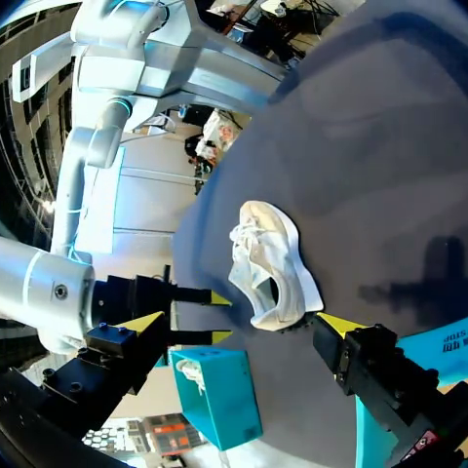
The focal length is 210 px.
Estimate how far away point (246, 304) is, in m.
0.531
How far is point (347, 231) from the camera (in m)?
0.303
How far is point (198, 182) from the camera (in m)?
2.849
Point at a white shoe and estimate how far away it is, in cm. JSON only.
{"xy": [269, 273], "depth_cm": 32.3}
